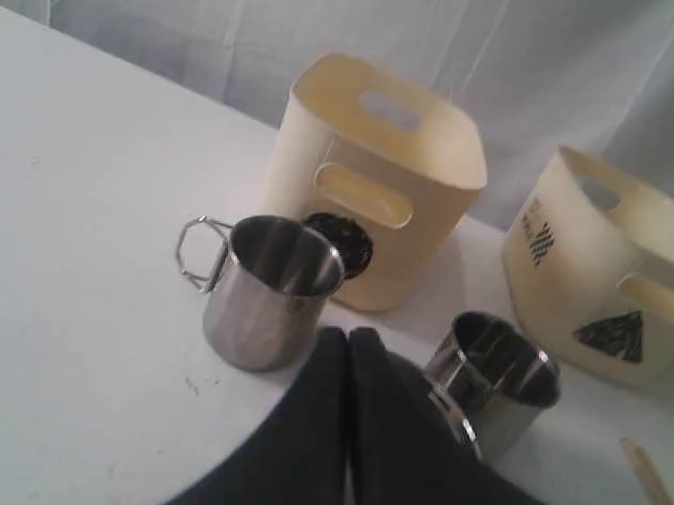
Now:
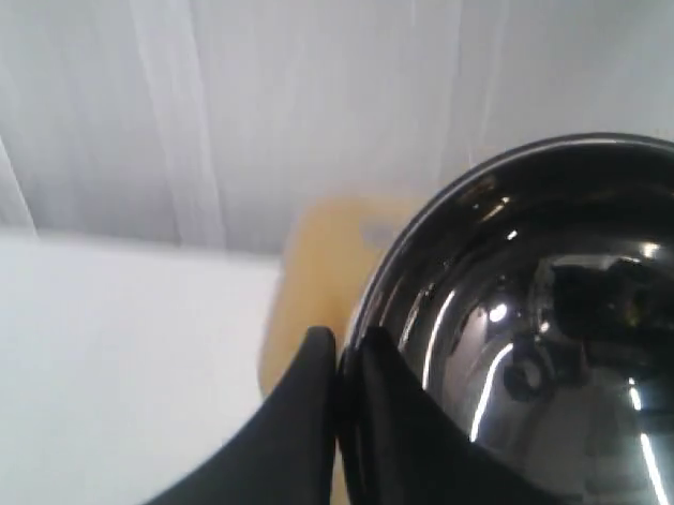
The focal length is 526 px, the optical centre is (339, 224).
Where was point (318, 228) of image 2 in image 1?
[328, 78]
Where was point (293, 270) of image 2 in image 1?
[309, 85]
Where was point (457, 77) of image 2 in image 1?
[461, 18]
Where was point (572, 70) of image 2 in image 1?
[547, 43]
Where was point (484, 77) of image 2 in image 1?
[482, 26]
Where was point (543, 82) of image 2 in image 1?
[524, 45]
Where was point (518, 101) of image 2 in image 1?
[500, 55]
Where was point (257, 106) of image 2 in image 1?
out of view
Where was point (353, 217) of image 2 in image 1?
[356, 83]
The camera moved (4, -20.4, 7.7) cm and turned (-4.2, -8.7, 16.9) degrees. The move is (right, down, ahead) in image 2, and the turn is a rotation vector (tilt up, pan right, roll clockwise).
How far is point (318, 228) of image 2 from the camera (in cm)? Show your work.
Match in image 1: (328, 78)
Lens distortion: small
Without the rotation = (328, 78) rotated by (4.2, 8.7, -16.9) degrees = (359, 34)
Parallax in y = 34 − 228 = -194 px
Pixels from centre = 34 − 224 = -190 px
Depth = (focal length × move down − pixels from centre × move ahead) ÷ parallax = (526 × (-20.4) − (-190) × 7.7) ÷ (-194) = (-10730.4 − (-1463)) ÷ (-194) = -9267.4 ÷ (-194) = 47.8 cm
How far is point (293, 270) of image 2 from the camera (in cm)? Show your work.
Match in image 1: (309, 85)
Lens distortion: small
Without the rotation = (309, 85) rotated by (4.2, 8.7, -16.9) degrees = (342, 47)
Parallax in y = 47 − 270 = -223 px
Pixels from centre = 47 − 224 = -177 px
Depth = (focal length × move down − pixels from centre × move ahead) ÷ parallax = (526 × (-20.4) − (-177) × 7.7) ÷ (-223) = (-10730.4 − (-1362.9)) ÷ (-223) = -9367.5 ÷ (-223) = 42.0 cm
